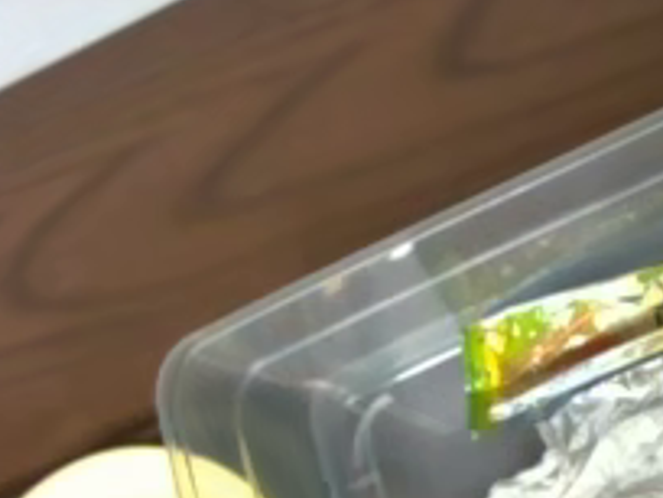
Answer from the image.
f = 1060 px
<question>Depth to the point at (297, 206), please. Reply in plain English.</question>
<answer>Looks like 19.5 in.</answer>
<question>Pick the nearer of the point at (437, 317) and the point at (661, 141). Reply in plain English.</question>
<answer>The point at (661, 141) is the nearer one.</answer>
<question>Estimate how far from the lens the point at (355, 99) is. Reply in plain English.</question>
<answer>Depth: 19.5 in.</answer>
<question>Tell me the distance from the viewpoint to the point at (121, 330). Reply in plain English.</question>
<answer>Around 20.6 in.</answer>
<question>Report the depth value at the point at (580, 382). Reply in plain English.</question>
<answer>It's 14.9 in away.</answer>
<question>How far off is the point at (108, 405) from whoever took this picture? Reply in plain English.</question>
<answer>Approximately 20.3 in.</answer>
